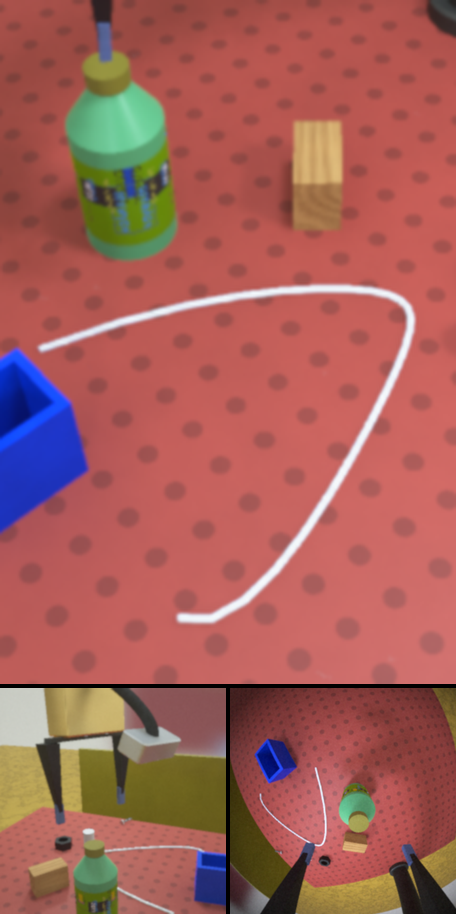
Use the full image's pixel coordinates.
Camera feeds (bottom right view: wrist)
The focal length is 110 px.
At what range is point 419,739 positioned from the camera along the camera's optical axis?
22.6cm

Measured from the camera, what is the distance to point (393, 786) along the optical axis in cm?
28.0

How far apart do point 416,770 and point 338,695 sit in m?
0.299

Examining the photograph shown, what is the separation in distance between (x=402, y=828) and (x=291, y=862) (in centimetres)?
47.1

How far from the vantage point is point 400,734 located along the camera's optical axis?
0.231 metres

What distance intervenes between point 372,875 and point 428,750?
52.4 cm

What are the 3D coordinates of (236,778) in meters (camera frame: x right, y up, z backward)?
(-0.429, 0.094, -0.304)

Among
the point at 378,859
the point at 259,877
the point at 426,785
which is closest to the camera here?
the point at 426,785

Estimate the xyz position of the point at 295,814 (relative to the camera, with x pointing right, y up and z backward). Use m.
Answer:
(-0.149, -0.039, -0.328)

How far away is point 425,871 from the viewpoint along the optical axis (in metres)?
0.066

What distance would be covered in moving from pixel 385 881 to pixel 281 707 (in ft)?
7.649

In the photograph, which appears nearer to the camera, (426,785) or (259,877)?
(426,785)

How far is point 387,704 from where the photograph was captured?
0.672ft

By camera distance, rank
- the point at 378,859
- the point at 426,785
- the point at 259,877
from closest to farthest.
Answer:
the point at 426,785 < the point at 378,859 < the point at 259,877

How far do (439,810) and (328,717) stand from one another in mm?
457

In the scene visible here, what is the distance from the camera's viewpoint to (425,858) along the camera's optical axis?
4.335ft

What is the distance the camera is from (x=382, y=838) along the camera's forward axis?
13.26 inches

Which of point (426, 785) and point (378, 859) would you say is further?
point (378, 859)

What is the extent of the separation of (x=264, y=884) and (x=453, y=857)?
3.069 metres

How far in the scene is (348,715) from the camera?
0.228m

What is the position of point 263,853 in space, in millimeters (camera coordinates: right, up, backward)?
(-527, -326, -548)

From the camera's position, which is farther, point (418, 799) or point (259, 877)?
point (259, 877)

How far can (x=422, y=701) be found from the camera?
17.9 cm
